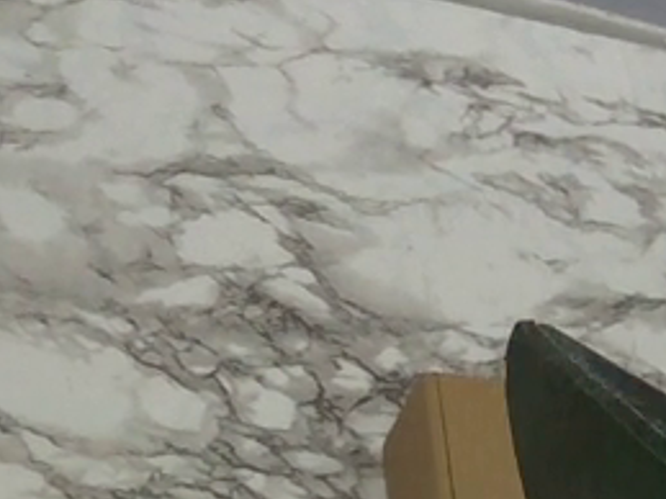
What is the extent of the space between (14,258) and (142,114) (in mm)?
125

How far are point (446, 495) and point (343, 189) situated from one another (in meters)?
0.221

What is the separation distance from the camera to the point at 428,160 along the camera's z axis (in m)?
0.640

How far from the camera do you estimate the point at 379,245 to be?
588 millimetres

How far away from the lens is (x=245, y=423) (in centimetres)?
49.5

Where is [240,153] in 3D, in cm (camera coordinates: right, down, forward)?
(-5.2, -5.3, 60.5)

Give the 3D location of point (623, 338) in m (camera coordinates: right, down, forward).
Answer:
(0.147, 0.045, 0.589)

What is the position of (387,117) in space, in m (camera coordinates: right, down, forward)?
(0.030, -0.078, 0.656)

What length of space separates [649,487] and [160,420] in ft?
1.303

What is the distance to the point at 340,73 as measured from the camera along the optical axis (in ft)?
2.204

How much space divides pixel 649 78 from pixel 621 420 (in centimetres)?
67.6

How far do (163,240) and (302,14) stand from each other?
0.716ft

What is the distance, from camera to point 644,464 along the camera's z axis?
10.5 cm

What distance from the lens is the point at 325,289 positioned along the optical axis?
55.8cm

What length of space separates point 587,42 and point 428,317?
11.41 inches

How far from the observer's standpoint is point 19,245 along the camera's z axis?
0.525 metres

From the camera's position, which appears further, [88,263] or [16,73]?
[16,73]

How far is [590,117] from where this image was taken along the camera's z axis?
0.706 m

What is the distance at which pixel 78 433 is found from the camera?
468 millimetres
